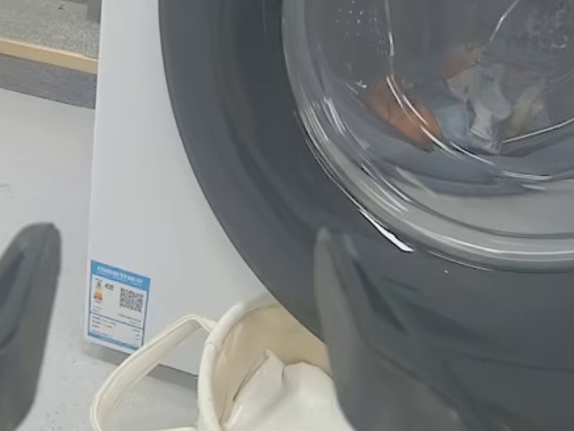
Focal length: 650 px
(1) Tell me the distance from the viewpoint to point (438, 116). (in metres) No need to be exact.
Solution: 0.57 metres
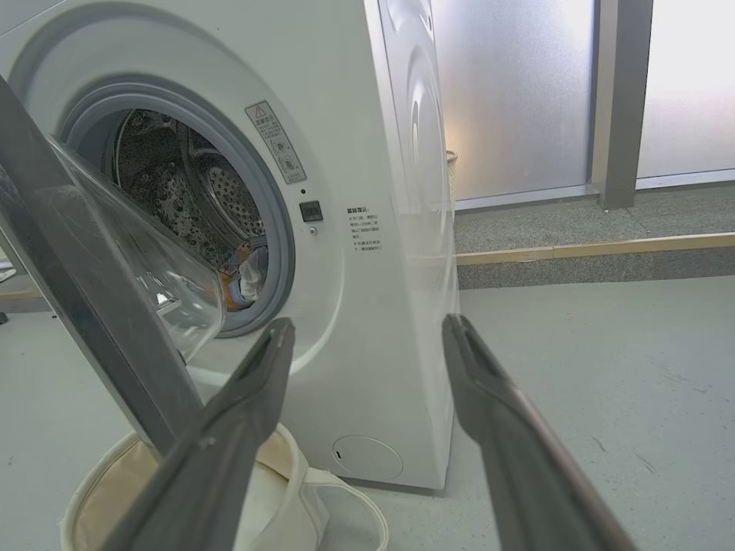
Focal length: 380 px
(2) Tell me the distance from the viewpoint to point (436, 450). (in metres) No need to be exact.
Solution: 0.54 metres
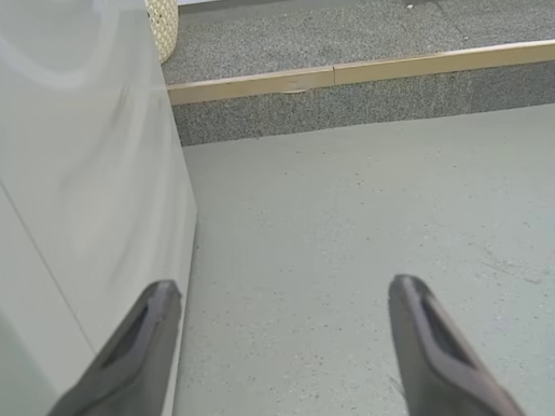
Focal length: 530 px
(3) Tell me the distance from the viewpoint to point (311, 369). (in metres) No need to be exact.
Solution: 0.60 metres
